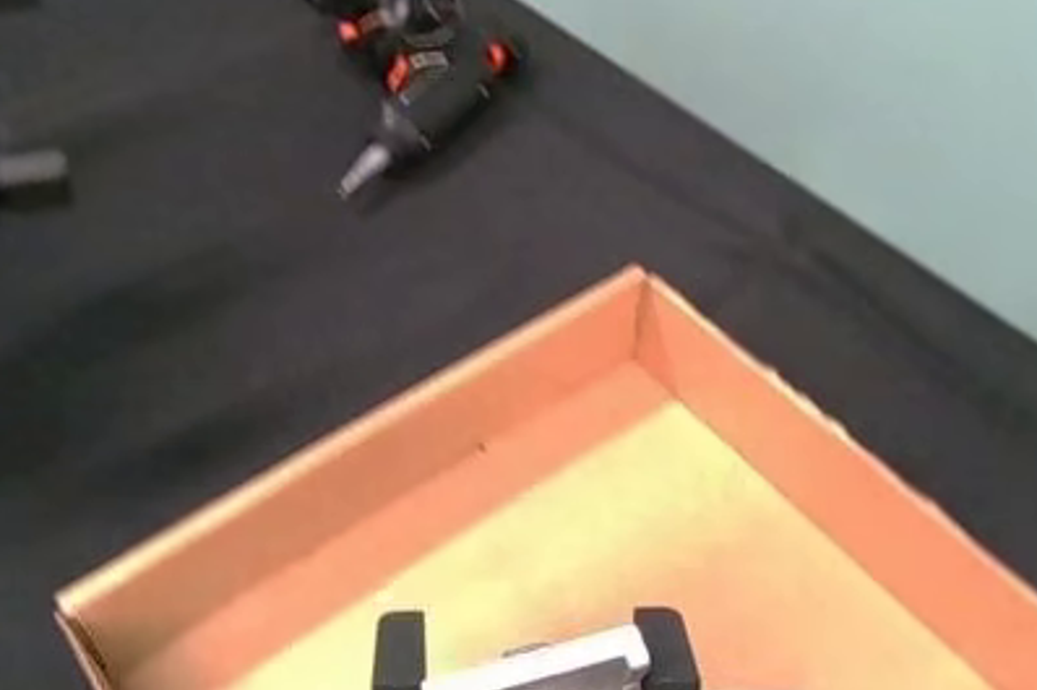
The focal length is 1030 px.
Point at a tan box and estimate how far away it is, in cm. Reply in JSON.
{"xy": [608, 464], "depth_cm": 32.8}
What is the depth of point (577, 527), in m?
0.312
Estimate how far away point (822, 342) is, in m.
0.362
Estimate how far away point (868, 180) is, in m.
0.731
